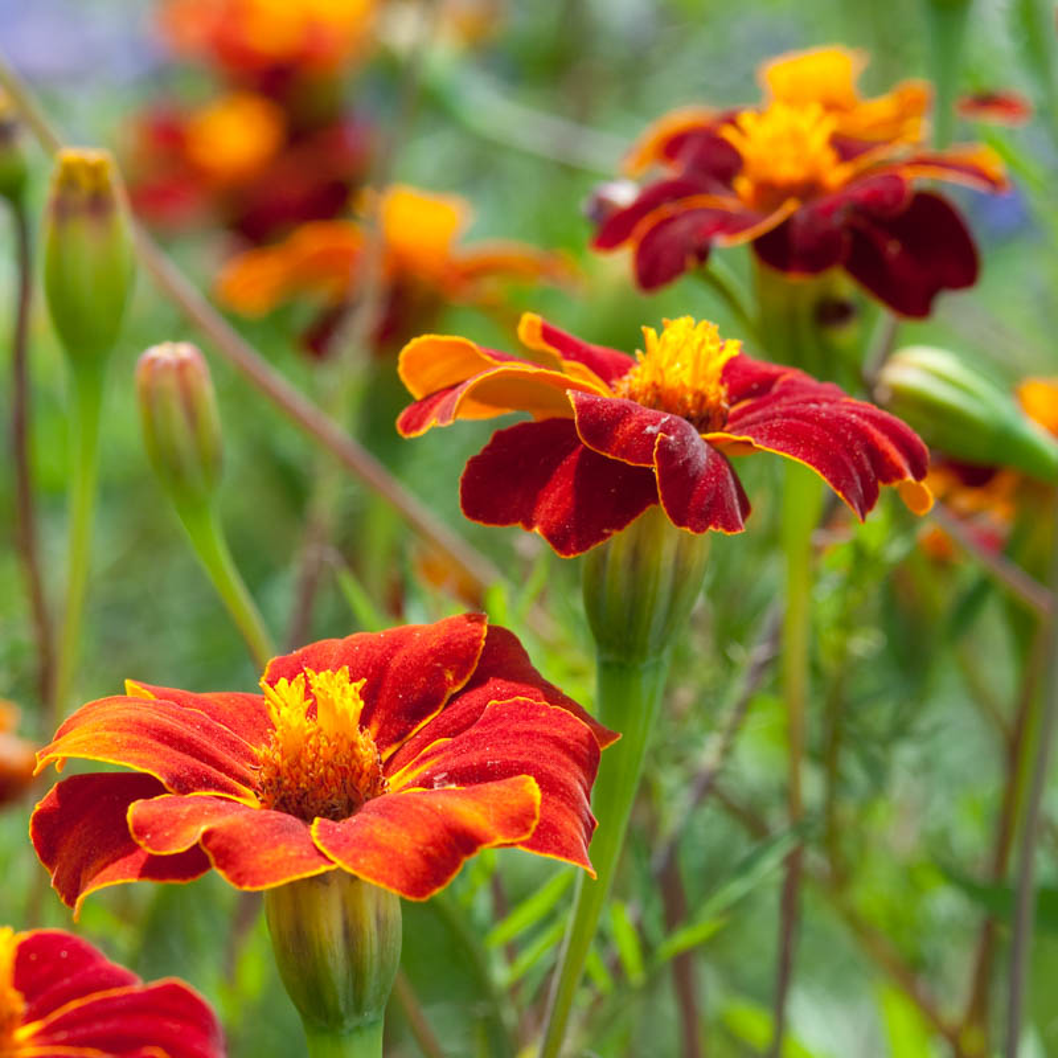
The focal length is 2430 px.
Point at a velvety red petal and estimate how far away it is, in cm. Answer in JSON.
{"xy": [429, 833], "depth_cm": 17.0}
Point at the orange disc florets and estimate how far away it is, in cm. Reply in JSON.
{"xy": [319, 747], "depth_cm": 18.7}
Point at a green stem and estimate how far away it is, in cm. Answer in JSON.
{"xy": [80, 527], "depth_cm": 24.2}
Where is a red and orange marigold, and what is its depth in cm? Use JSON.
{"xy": [328, 769], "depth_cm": 18.7}
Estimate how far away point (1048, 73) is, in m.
0.256
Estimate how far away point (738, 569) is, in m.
0.288
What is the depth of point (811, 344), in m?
0.243
